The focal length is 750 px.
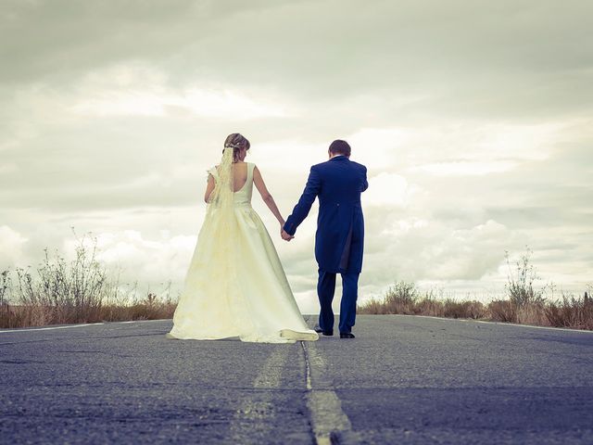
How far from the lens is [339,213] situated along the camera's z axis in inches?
368

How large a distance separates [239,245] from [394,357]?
13.3 ft

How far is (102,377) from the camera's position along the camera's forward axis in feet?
15.5

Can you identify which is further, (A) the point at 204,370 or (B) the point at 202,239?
(B) the point at 202,239

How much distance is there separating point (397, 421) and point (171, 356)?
331cm

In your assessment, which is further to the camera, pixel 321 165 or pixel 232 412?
pixel 321 165

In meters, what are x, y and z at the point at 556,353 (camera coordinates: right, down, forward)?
(2.25, 1.14, 6.51)

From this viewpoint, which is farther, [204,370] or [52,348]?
[52,348]

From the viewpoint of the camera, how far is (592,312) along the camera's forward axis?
40.2 feet

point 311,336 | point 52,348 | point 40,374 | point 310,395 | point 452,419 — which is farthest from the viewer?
point 311,336

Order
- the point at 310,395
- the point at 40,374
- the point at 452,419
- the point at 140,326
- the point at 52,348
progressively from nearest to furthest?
the point at 452,419
the point at 310,395
the point at 40,374
the point at 52,348
the point at 140,326

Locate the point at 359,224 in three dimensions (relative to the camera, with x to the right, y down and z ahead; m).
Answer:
(0.80, 0.03, 9.45)

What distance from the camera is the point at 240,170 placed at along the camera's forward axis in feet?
31.6

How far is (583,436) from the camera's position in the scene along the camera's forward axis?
2.94m

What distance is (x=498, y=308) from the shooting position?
15273mm

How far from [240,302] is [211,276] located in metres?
0.61

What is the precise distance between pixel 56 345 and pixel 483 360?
4.07 m

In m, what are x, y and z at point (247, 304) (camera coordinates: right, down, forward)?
(-0.60, 1.01, 9.22)

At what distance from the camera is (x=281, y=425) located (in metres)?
3.07

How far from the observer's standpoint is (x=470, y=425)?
3.15 metres

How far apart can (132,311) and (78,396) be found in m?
12.4

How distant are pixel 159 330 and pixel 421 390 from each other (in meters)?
6.82

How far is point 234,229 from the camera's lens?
9734 millimetres
